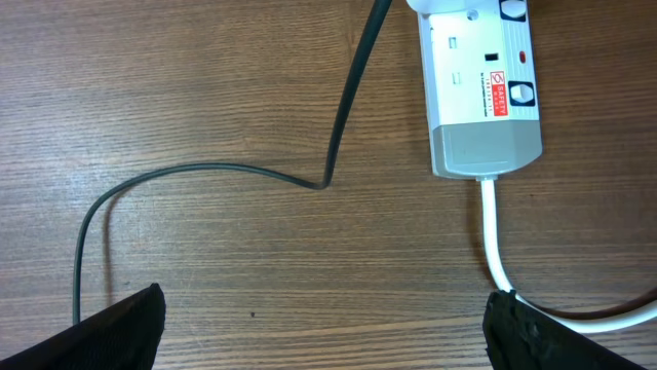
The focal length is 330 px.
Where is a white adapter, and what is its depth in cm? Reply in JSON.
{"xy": [475, 37], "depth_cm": 20.1}
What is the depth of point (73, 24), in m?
0.23
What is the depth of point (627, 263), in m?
0.22
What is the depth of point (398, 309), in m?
0.22
